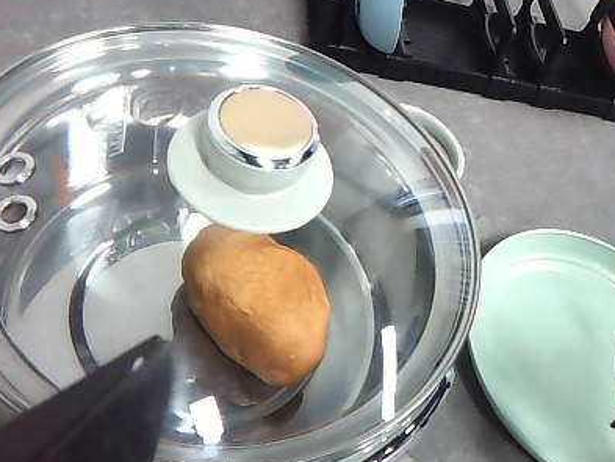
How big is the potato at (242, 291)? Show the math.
Actual span ~ 8.7 cm
Edge pixels: (184, 252), (325, 346)
Span in the image = sqrt((325 - 184)**2 + (346 - 252)**2) = 169 px
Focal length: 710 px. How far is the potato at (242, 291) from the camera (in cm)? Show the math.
Depth = focal length * actual span / span in the image = 710 * 8.7 / 169 = 36.6 cm
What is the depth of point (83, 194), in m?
0.377
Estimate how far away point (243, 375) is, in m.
0.384
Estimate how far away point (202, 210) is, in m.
0.287
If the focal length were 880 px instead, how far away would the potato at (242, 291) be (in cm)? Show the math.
Depth = focal length * actual span / span in the image = 880 * 8.7 / 169 = 45.3 cm
